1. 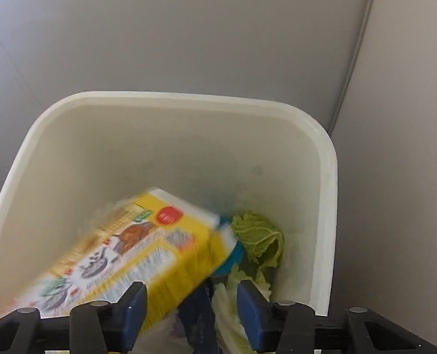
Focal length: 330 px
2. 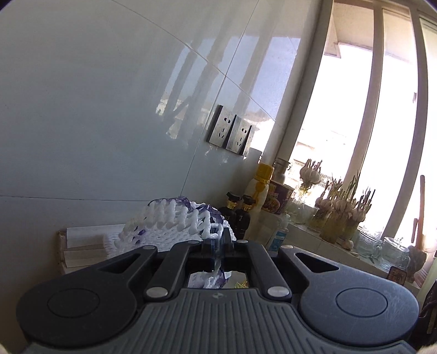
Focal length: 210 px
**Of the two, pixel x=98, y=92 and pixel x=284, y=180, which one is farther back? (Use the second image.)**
Probably pixel x=284, y=180.

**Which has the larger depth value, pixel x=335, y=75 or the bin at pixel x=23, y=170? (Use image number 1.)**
pixel x=335, y=75

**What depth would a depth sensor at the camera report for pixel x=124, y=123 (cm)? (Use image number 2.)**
About 28.2 cm.

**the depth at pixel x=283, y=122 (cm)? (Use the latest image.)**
Roughly 72.8 cm.

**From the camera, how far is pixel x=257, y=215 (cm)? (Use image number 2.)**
It's about 59.3 cm away.

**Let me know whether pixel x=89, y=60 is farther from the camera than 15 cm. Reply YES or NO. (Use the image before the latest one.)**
YES

